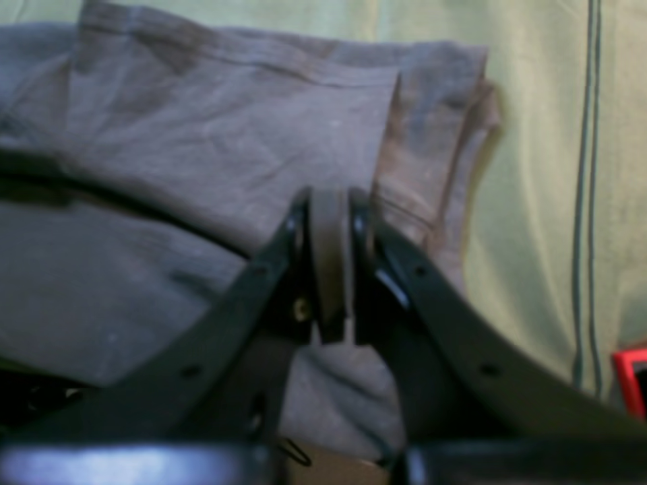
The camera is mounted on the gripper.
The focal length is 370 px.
How much is the distance from point (x=411, y=162) to point (x=645, y=46)? Measure in mm. Answer: 169 millimeters
How far away from the viewer does point (x=109, y=218) sit? Measure in mm. Answer: 204 millimeters
How far would I have to move to get from point (x=559, y=158) to the shirt at (x=180, y=168) in a straight line? Measure in mm. Answer: 205 millimeters
